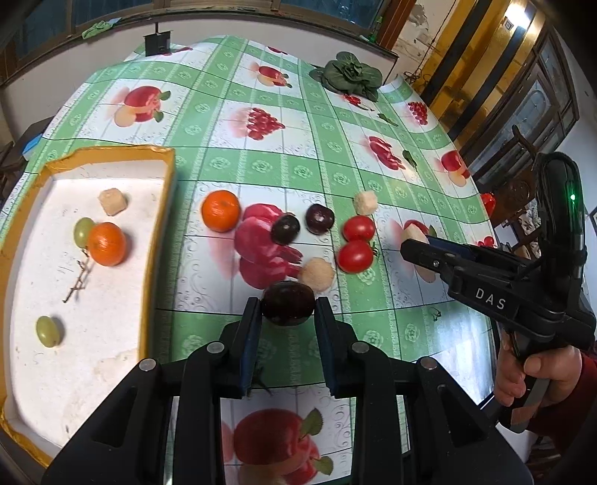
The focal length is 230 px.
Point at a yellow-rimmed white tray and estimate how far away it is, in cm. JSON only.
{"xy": [116, 293], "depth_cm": 14.8}
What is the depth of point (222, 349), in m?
0.076
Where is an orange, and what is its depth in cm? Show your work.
Position in the image: (220, 207)
Opposite edges: (216, 190), (225, 231)
Span in pixels = √((225 - 216)² + (231 - 190)²) = 42 px
Actual span ≈ 3.6 cm
Depth = focal length × actual span / span in pixels = 230 × 3.6 / 42 = 19.7 cm
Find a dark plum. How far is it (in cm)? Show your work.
Position in the image: (287, 302)
Opposite edges: (261, 303), (315, 303)
Span in pixels = 315 - 261 = 54 px
Actual span ≈ 2.8 cm
Depth = focal length × actual span / span in pixels = 230 × 2.8 / 54 = 11.9 cm
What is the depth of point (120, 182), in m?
0.194
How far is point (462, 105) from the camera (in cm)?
88.4
